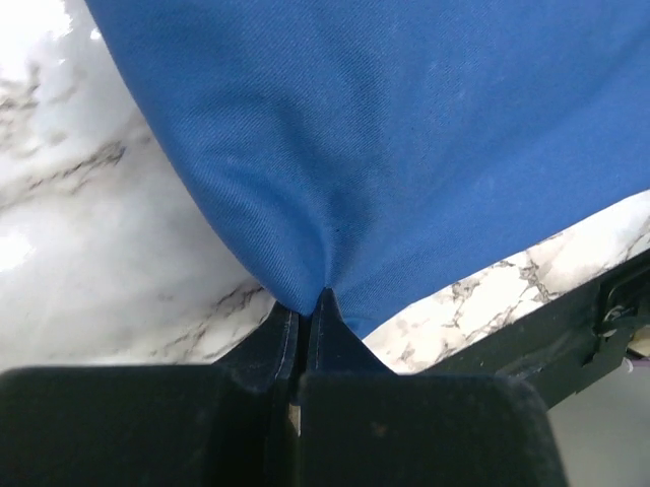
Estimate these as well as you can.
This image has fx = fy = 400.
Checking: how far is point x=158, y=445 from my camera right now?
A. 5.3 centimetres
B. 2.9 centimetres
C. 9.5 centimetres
B
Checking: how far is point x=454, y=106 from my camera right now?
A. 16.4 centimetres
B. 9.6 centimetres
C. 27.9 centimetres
A
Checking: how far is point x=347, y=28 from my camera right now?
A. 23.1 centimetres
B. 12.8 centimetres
B
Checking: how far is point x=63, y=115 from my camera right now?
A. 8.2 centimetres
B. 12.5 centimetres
B
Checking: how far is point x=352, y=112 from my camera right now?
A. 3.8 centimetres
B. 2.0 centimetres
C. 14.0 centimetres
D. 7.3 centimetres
C
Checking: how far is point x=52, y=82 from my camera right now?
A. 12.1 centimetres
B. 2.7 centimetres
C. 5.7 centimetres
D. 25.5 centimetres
A
